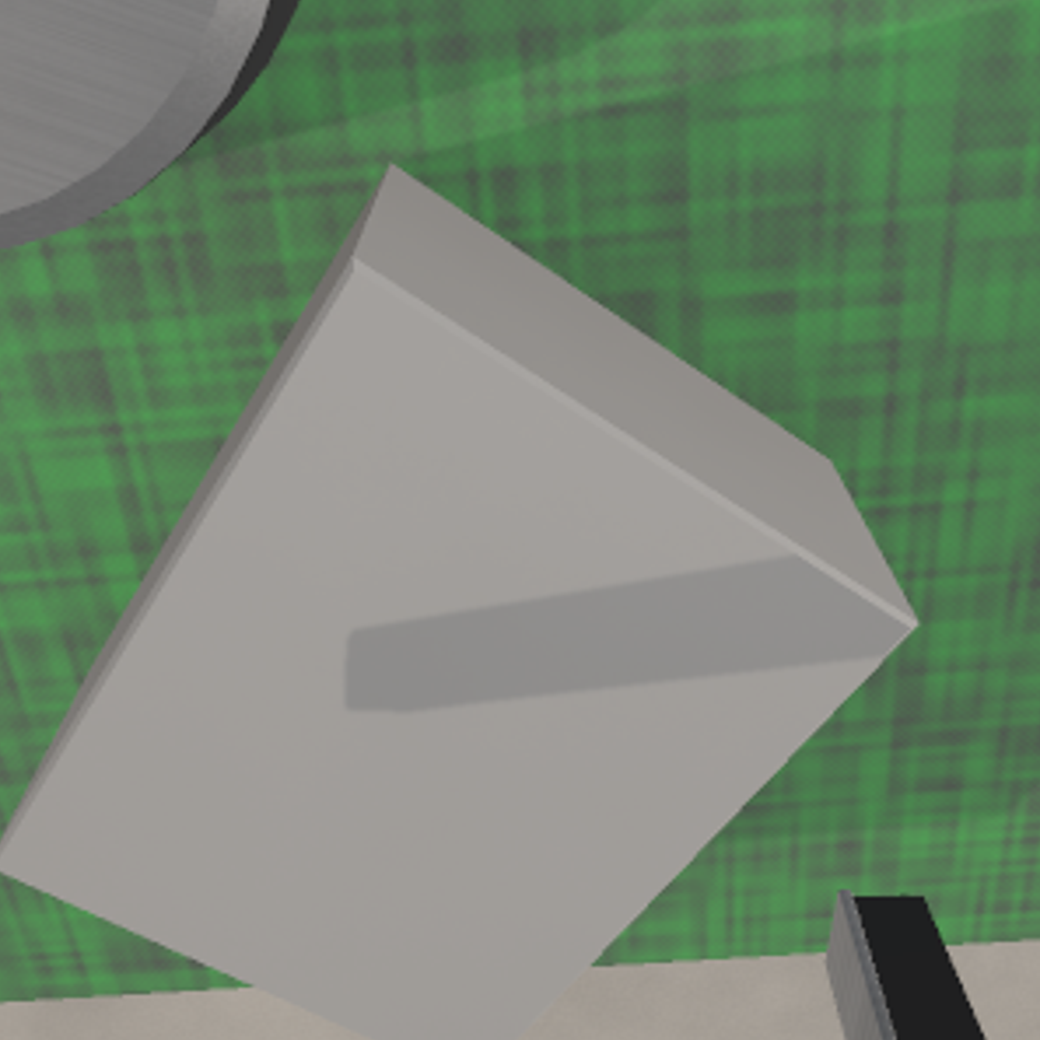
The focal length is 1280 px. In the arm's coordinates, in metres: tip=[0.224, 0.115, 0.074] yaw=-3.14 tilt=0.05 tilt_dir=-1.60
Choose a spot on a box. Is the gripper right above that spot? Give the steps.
Box: pixel (453, 649)
Spot straight below the gripper: (354, 747)
Error right in the picture: about 0.012 m
Error up in the picture: about 0.014 m
Picture right, in the arm's axes = (cos(yaw), sin(yaw)) = (cos(-3.14), sin(-3.14)) = (-1.000, -0.002)
Picture up, in the arm's axes = (-sin(yaw), cos(yaw)) = (0.002, -1.000)
Move = error right * picture right + error up * picture up = 0.012 * (-1.000, -0.002) + 0.014 * (0.002, -1.000) = (-0.012, -0.014) m
New position = tip + move = (0.224, 0.115) + (-0.012, -0.014) = (0.212, 0.101) m
Distance to move = sqrt((-0.012)^2 + (-0.014)^2) = 0.018 m
Lined up (within 0.02 m)? 0.018 < 0.02, so yes
